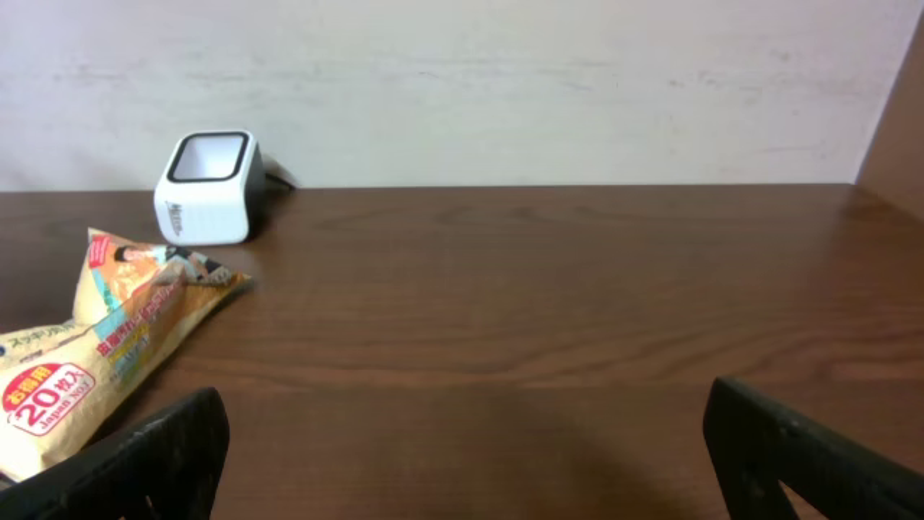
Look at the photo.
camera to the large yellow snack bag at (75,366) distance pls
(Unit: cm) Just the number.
26.4

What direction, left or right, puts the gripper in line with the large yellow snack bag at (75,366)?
left

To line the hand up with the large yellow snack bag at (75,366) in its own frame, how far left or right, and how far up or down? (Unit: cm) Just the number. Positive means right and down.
[-21.9, 9.5]

